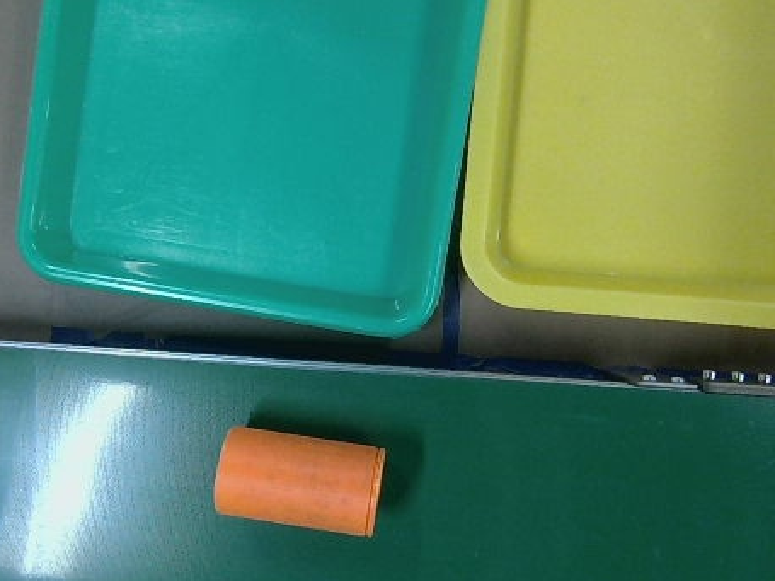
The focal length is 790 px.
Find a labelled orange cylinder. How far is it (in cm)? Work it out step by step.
Pixel: (276, 476)
Edges: (218, 468), (378, 493)
Span in pixels = √((378 − 218)² + (493 − 468)²) = 162 px
Actual span ≈ 8.2 cm
Depth = focal length × actual span / span in pixels = 790 × 8.2 / 162 = 40.0 cm
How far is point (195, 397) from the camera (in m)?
0.428
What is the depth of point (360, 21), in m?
0.462
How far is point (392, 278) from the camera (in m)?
0.474
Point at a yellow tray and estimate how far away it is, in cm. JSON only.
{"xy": [690, 149], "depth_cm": 46.0}
